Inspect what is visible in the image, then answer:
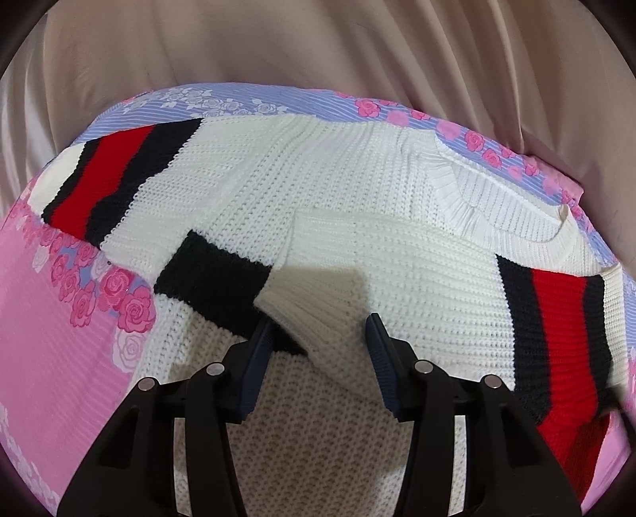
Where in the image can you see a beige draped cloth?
(318,40)

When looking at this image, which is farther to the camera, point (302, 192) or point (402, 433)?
point (302, 192)

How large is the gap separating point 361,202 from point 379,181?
0.083 feet

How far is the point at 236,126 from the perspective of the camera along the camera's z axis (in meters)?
0.212

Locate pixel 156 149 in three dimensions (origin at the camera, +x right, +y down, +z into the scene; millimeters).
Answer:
(-162, -110, 189)

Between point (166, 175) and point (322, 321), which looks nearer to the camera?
point (322, 321)

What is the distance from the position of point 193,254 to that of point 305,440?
4.76 inches

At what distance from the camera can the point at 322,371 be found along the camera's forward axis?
4.41 inches

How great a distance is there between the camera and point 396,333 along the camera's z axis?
12.5 cm

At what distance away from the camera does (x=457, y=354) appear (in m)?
0.121

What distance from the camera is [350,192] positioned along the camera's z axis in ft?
0.547

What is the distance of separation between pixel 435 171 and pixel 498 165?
164 millimetres

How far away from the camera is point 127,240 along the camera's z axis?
145mm

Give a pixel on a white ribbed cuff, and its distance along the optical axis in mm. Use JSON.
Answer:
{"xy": [314, 314], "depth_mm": 122}

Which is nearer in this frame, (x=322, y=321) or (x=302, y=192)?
(x=322, y=321)

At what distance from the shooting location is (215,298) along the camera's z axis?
0.122 metres

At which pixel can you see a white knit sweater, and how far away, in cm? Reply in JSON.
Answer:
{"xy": [302, 191], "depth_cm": 16.6}

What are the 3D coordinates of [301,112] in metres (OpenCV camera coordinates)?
(-0.019, -0.172, 0.251)

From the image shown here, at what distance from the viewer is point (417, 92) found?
25.7cm

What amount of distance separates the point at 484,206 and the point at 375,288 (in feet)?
0.460
